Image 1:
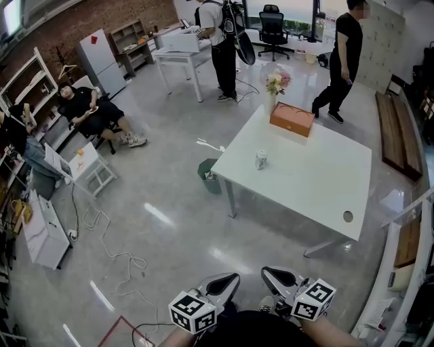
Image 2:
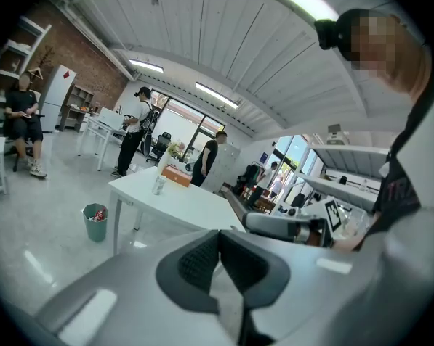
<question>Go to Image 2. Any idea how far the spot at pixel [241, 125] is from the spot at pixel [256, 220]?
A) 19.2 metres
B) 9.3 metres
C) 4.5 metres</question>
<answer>C)</answer>
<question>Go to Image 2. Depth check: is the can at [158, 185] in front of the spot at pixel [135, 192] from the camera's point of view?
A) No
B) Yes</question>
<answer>A)</answer>
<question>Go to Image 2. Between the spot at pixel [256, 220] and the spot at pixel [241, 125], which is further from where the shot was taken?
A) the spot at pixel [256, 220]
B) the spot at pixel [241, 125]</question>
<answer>B)</answer>
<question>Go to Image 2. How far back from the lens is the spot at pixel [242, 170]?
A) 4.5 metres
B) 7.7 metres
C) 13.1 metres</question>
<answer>A)</answer>
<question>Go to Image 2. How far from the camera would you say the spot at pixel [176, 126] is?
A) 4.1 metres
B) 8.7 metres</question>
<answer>A)</answer>
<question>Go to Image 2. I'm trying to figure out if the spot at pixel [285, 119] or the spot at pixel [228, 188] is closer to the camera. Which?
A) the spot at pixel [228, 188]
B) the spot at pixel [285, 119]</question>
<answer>B)</answer>
